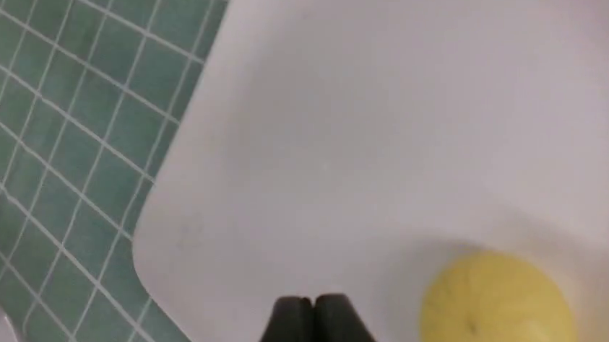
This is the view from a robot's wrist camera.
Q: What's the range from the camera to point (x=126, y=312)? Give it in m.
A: ~0.415 m.
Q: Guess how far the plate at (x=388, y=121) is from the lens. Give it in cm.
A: ~31.9 cm.
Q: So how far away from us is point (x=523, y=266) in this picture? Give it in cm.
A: ~24.8 cm.
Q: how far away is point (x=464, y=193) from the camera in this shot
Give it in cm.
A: ~28.7 cm.
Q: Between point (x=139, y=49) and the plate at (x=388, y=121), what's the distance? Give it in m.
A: ~0.216 m.
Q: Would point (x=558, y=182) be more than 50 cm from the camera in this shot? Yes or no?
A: No.
